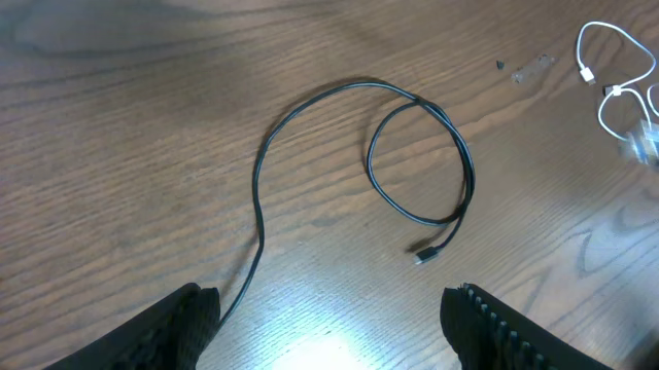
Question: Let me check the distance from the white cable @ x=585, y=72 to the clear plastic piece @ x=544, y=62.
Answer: Roughly 7.0 cm in a straight line.

